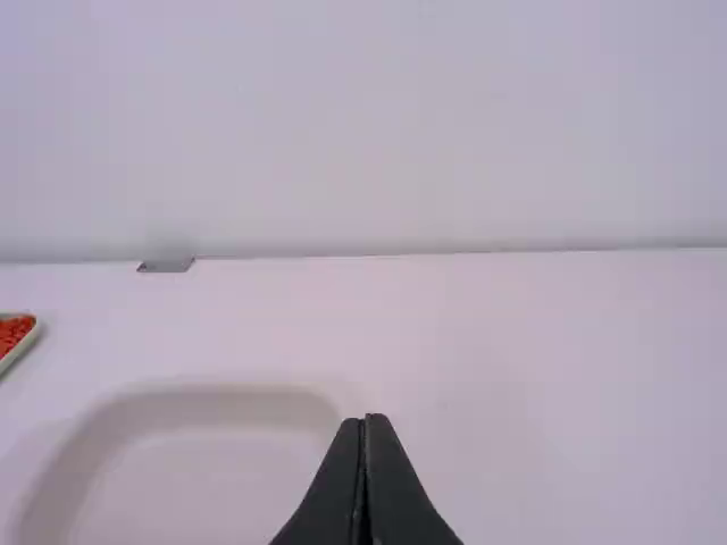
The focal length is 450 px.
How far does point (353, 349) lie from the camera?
0.418m

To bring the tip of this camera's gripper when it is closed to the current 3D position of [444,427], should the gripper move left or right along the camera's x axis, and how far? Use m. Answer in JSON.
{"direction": "right", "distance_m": 0.060}

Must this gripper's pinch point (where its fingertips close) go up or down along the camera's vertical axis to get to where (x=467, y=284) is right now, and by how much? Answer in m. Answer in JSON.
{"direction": "up", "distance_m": 0.027}

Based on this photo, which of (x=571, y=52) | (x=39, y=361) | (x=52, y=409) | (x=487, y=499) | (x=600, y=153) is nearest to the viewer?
(x=487, y=499)

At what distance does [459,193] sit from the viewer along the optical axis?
571 mm

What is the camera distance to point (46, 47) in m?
0.476

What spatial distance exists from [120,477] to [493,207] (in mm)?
493

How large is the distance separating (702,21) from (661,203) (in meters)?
0.212

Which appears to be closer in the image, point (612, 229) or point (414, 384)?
point (414, 384)

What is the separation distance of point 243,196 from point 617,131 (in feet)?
1.537

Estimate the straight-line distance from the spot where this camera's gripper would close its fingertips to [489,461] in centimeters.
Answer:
25.1

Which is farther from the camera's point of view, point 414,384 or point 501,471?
point 414,384

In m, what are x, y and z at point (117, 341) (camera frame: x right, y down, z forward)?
(-0.243, 0.062, 0.435)

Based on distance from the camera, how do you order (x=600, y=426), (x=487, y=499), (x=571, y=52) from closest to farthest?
1. (x=487, y=499)
2. (x=600, y=426)
3. (x=571, y=52)

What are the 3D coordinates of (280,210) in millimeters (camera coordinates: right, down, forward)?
(-109, -86, 573)

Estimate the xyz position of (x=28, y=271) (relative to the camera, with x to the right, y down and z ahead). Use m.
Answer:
(-0.426, -0.007, 0.558)

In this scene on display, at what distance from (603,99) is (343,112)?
0.307 metres

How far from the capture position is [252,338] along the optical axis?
1.424 ft

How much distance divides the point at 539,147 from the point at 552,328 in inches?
9.37

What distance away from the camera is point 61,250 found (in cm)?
59.0

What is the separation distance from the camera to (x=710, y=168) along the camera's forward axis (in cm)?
56.7

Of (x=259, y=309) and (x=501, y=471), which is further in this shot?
(x=259, y=309)

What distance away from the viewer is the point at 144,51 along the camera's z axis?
481 mm

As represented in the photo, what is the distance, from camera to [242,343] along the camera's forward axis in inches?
16.90

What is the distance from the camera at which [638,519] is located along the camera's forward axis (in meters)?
0.273

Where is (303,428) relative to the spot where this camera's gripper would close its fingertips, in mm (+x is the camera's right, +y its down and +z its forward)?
(-46, 78, 236)

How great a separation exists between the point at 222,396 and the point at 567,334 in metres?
0.321
